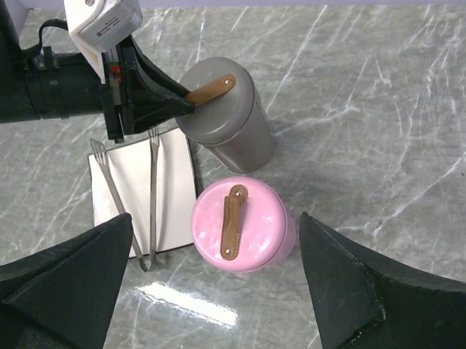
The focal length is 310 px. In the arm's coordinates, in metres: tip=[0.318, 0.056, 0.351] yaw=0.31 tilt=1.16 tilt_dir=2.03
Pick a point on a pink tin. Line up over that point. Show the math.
Pink tin: pixel (267, 235)
Going straight down, the gripper lands at: (276, 245)
Offset right in the image ≈ -0.008 m
Offset up in the image ≈ 0.009 m
Image right, in the arm's axes = (cos(yaw), sin(yaw)) = (cos(0.31), sin(0.31)) = (0.952, 0.305)
Image up, in the arm's axes = (-sin(yaw), cos(yaw)) = (-0.305, 0.952)
Move = offset right × image right + offset up × image up = -0.008 × (0.952, 0.305) + 0.009 × (-0.305, 0.952) = (-0.010, 0.006) m
Goal = tip + move = (0.318, 0.056) + (-0.010, 0.006) = (0.308, 0.062) m
Length of the move = √((-0.010)² + 0.006²) = 0.012 m
Lined up already (within 0.02 m)? 0.012 < 0.02, so yes
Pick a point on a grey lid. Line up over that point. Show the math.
Grey lid: pixel (217, 120)
Going straight down, the gripper lands at: (276, 245)
Offset right in the image ≈ -0.060 m
Offset up in the image ≈ 0.144 m
Image right, in the arm's axes = (cos(yaw), sin(yaw)) = (cos(0.31), sin(0.31)) = (0.952, 0.305)
Image up, in the arm's axes = (-sin(yaw), cos(yaw)) = (-0.305, 0.952)
Move = offset right × image right + offset up × image up = -0.060 × (0.952, 0.305) + 0.144 × (-0.305, 0.952) = (-0.101, 0.119) m
Goal = tip + move = (0.318, 0.056) + (-0.101, 0.119) = (0.217, 0.175) m
Length of the move = √((-0.101)² + 0.119²) = 0.156 m
Lined up already (within 0.02 m)? 0.156 ≥ 0.02, so no
